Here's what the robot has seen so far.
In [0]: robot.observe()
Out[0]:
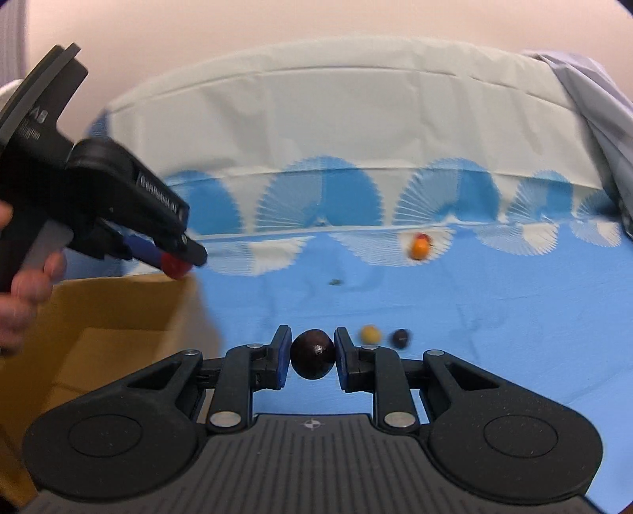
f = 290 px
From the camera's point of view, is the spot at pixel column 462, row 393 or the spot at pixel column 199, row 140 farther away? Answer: the spot at pixel column 199, row 140
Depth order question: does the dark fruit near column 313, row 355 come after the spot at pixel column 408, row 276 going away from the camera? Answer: no
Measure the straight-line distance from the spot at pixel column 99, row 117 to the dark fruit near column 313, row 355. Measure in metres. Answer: approx. 0.792 m
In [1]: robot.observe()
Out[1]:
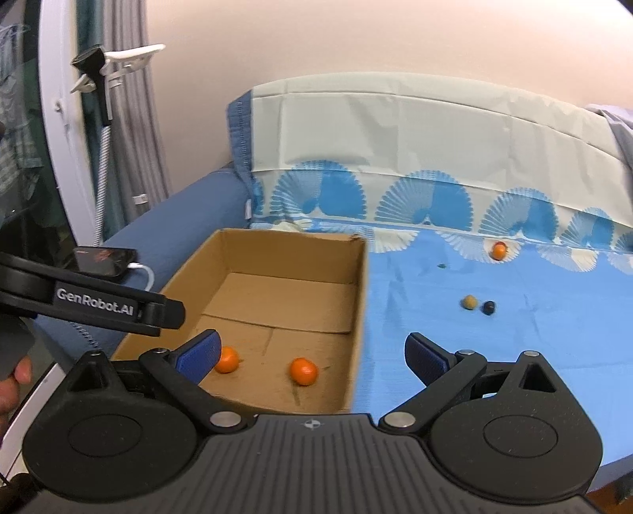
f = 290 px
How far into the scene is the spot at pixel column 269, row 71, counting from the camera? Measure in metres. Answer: approx. 0.806 m
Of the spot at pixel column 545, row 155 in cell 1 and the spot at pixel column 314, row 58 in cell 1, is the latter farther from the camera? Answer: yes
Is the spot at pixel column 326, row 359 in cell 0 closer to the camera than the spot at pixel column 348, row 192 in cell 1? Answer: yes
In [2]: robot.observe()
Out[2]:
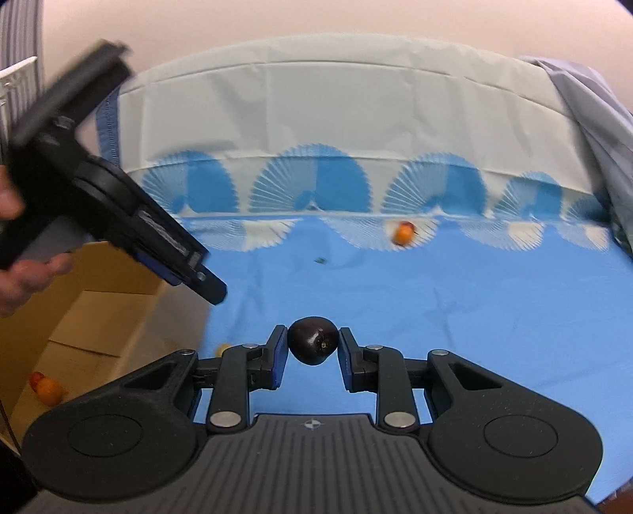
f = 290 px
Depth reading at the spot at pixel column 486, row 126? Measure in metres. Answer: approx. 0.559 m
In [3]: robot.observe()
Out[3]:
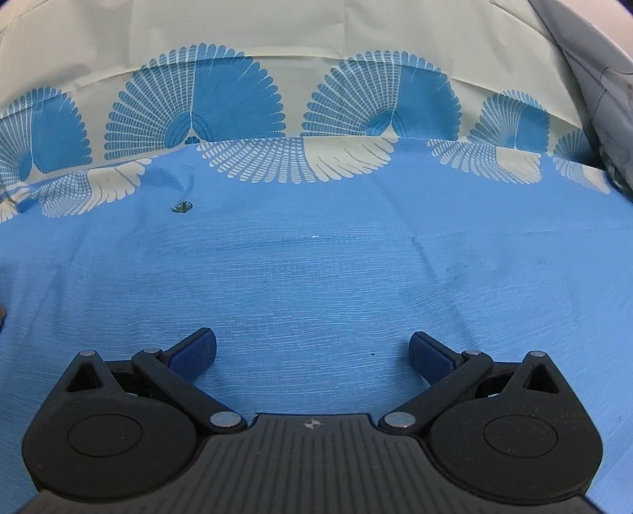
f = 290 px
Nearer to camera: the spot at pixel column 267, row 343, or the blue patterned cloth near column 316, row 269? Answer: the spot at pixel column 267, row 343
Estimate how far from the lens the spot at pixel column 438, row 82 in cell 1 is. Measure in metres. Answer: approx. 0.618 m
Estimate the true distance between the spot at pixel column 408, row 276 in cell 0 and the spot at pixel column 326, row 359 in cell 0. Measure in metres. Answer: approx. 0.407 m
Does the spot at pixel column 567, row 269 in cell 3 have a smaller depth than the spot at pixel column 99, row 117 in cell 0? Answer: yes
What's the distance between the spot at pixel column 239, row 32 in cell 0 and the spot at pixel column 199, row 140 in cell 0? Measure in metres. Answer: approx. 0.323 m
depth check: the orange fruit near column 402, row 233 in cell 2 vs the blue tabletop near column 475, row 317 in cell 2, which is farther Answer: the orange fruit
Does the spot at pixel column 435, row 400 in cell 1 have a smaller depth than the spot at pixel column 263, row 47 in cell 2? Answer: yes
